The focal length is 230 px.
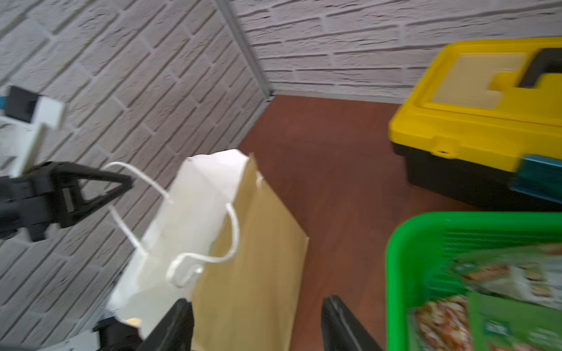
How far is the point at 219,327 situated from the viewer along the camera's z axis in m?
0.25

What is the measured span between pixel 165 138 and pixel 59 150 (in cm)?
24.6

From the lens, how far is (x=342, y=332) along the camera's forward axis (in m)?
0.08

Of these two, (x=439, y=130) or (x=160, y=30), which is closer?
(x=439, y=130)

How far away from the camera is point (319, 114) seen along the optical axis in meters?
0.71

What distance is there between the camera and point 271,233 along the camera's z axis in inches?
13.81

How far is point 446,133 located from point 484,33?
24.8 centimetres

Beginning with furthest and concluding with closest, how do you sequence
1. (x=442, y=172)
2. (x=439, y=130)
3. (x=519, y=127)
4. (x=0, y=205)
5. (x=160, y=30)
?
1. (x=160, y=30)
2. (x=442, y=172)
3. (x=439, y=130)
4. (x=519, y=127)
5. (x=0, y=205)

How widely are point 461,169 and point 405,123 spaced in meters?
0.10

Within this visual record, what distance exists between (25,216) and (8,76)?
39.1 cm

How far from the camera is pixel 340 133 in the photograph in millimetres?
634

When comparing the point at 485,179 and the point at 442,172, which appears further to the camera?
the point at 442,172

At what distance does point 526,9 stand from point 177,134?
763mm

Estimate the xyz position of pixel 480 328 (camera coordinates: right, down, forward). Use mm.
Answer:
(211, 153, 268)

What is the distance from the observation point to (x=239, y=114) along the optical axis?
84.0cm

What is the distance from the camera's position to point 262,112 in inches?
33.79

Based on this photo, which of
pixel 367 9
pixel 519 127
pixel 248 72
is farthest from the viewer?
pixel 248 72

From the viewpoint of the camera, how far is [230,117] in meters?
0.82

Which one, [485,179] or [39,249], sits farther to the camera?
[39,249]

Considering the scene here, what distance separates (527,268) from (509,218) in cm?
5.2

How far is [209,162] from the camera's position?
1.114 feet

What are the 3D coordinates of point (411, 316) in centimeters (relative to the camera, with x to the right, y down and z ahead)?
(16.2, 16.6, 30.7)

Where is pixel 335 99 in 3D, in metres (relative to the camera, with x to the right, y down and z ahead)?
(0.159, -0.210, 0.717)
